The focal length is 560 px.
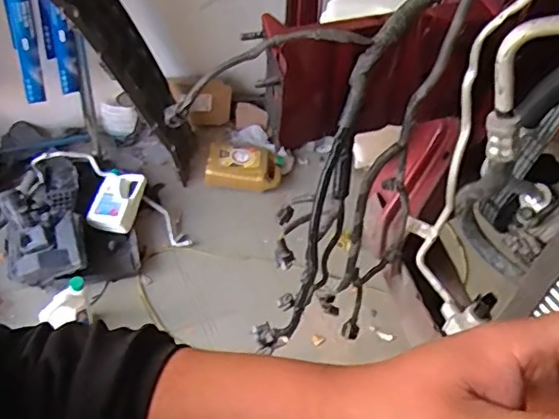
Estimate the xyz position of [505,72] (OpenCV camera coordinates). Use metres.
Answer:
(0.156, -0.096, 0.405)

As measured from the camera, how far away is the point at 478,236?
2.056 ft

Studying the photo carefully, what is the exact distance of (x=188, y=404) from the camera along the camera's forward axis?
0.30 meters

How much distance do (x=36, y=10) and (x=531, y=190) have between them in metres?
1.47

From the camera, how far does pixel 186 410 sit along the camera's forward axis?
0.30 m

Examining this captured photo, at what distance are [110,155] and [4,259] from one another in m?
0.62

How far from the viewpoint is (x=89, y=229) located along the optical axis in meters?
1.78

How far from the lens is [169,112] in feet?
1.81

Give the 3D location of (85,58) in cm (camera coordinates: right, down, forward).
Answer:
(-64.6, -50.0, 179.4)

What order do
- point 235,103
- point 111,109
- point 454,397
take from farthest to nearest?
point 235,103 > point 111,109 > point 454,397

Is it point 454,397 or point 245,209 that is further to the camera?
point 245,209

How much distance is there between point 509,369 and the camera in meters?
0.26

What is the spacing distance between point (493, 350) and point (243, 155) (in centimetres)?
181.1

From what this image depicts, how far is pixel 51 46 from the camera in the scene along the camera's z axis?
1683 mm

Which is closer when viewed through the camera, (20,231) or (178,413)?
(178,413)

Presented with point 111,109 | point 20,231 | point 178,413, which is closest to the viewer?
point 178,413

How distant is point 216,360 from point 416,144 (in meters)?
0.45

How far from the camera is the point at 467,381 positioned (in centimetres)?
26.1

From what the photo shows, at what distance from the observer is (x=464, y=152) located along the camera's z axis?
556mm

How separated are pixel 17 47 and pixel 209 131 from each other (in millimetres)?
835

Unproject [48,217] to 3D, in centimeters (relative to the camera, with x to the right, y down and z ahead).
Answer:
(-73.5, 2.6, 172.4)

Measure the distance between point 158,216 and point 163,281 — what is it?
21.9 centimetres

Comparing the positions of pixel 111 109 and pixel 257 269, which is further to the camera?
pixel 111 109
